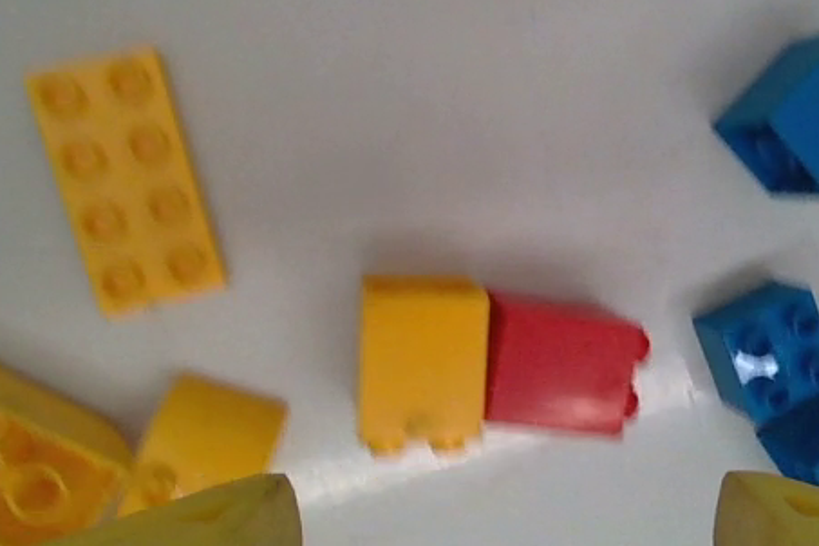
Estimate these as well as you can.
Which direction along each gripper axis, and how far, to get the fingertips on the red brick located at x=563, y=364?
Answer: right 0.6 inches; down 1.4 inches; forward 3.3 inches
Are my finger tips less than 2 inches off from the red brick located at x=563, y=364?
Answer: no
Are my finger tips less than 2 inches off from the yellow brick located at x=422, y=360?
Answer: no
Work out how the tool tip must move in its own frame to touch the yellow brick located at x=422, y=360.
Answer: left 0.8 inches; down 1.2 inches; forward 3.0 inches
